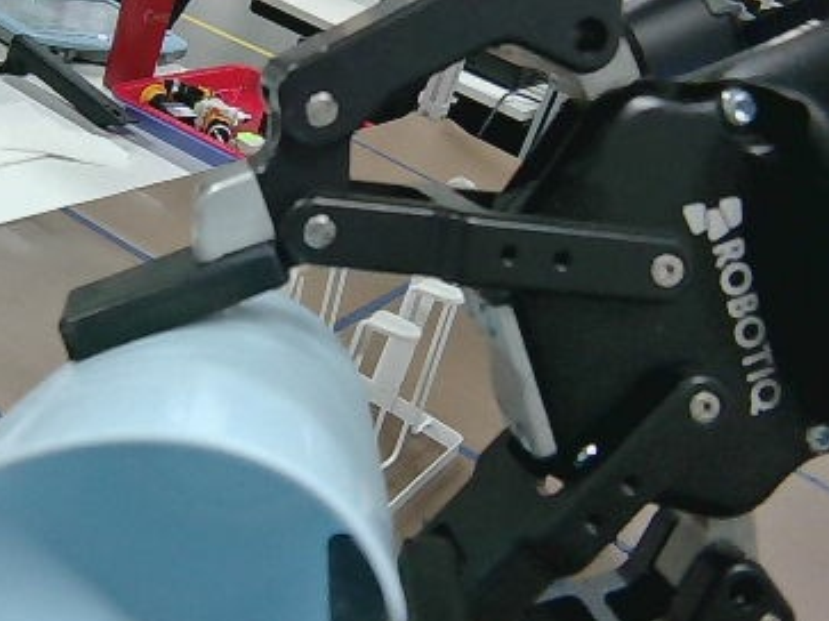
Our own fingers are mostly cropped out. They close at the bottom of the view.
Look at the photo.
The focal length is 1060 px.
end effector to the cup @ <126, 537> axial (centimetres) = 3
required lateral move for the cup @ <126, 537> = left
